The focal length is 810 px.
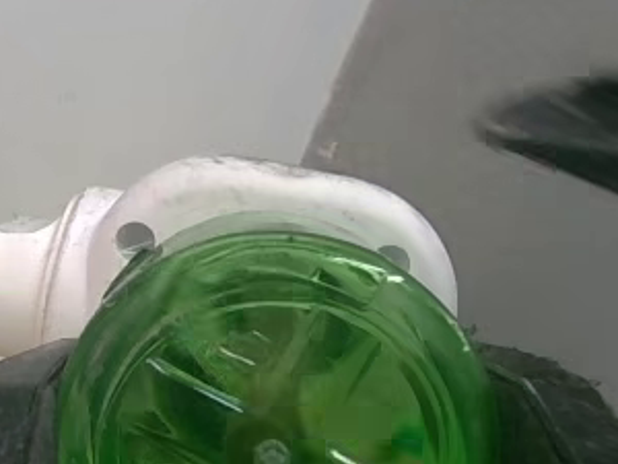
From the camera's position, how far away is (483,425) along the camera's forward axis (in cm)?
8.1

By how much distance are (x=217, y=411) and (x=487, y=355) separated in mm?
29

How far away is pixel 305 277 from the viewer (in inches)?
3.25

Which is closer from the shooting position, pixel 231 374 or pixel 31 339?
pixel 231 374

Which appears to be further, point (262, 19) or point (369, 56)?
point (369, 56)

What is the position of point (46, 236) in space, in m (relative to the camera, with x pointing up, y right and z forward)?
(0.000, -0.037, 0.111)

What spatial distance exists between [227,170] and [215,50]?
339 millimetres

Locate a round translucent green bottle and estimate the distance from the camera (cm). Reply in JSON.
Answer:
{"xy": [275, 440], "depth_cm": 8.1}

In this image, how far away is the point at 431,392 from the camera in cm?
8.1

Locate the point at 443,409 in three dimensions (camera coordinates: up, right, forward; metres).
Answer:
(-0.017, 0.013, 0.081)

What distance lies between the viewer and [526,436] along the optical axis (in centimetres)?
7.8

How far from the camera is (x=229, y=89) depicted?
47.4 cm

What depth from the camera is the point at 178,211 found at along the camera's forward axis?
0.348 feet

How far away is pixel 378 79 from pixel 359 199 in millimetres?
548

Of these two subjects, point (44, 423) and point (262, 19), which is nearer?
point (44, 423)

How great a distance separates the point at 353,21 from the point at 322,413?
566mm

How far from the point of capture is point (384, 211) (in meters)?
0.109

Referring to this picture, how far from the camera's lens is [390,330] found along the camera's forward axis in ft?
0.269
